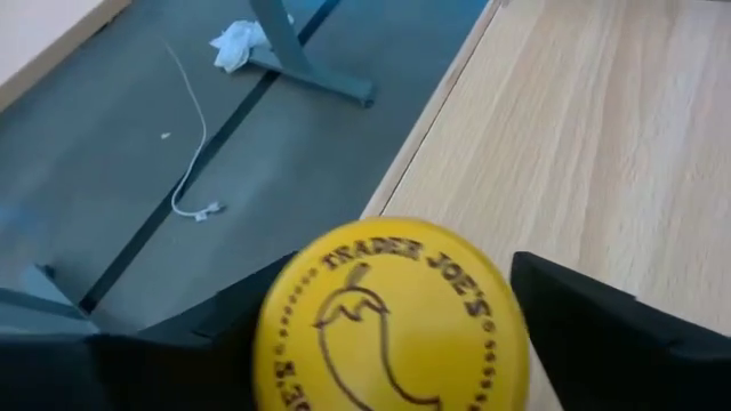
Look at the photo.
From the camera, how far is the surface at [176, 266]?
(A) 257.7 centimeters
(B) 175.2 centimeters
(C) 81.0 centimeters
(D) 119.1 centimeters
(D) 119.1 centimeters
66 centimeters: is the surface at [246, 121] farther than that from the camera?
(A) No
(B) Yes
(B) Yes
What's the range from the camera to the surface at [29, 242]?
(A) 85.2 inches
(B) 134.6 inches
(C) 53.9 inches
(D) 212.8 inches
(C) 53.9 inches
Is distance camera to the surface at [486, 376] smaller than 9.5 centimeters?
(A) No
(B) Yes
(B) Yes
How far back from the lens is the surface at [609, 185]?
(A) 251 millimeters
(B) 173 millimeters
(B) 173 millimeters
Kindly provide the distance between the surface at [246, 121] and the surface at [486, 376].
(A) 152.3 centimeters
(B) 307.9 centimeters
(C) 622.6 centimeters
(A) 152.3 centimeters
